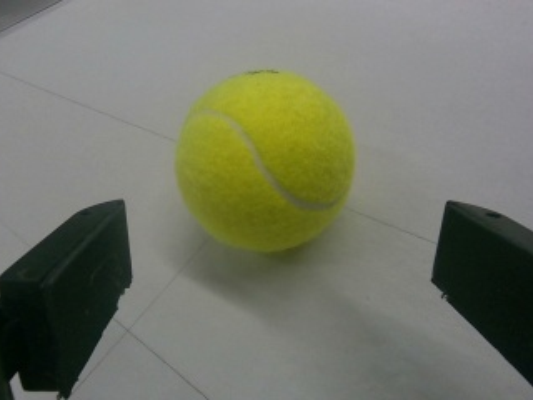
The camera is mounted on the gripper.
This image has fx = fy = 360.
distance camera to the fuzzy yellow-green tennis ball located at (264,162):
10.8 cm
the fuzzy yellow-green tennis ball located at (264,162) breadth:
5.9 cm
